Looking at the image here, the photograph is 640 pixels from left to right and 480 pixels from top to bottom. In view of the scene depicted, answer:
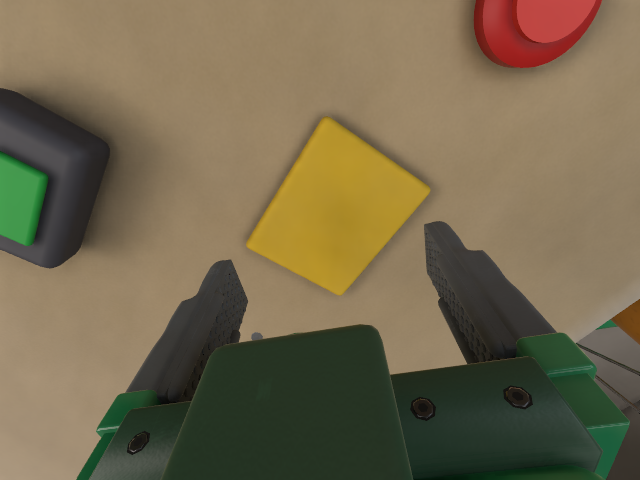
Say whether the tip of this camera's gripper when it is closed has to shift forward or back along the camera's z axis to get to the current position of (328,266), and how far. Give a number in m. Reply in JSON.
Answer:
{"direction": "forward", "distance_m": 0.059}

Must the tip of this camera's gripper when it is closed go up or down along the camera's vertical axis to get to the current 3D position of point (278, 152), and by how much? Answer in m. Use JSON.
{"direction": "up", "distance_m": 0.065}

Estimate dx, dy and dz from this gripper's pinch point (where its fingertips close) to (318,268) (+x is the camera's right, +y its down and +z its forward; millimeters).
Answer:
(-6, 7, 59)

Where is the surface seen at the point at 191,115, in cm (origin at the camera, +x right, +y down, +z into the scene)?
(-7.3, -7.1, 17.6)

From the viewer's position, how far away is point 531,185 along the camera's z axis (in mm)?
195

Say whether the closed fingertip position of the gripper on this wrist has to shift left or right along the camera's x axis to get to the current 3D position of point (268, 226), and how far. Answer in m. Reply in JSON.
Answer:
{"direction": "left", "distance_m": 0.038}

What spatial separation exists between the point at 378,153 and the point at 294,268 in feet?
0.31

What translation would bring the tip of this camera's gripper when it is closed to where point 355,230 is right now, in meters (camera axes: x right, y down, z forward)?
(0.018, -0.019, 0.045)

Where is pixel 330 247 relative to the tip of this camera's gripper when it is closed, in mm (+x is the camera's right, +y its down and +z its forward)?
(2, -8, 51)

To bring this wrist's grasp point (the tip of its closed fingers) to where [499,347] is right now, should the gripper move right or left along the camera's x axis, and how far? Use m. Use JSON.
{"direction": "right", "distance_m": 0.042}

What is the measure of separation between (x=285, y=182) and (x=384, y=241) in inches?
2.97

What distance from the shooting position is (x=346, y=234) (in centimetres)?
20.4

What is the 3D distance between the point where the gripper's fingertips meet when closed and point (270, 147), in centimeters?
8.0

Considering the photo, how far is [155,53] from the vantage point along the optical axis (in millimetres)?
162

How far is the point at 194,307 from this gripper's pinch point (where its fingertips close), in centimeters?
6.6

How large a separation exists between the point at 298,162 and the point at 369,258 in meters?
0.08

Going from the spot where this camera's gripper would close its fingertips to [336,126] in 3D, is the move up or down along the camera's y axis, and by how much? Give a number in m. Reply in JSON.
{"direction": "up", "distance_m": 0.076}

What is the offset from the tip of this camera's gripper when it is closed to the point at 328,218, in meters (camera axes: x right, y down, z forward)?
(0.001, -0.026, 0.041)

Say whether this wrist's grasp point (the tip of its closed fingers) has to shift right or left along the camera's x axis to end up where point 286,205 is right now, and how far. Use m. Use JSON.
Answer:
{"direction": "left", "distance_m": 0.026}

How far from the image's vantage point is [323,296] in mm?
238
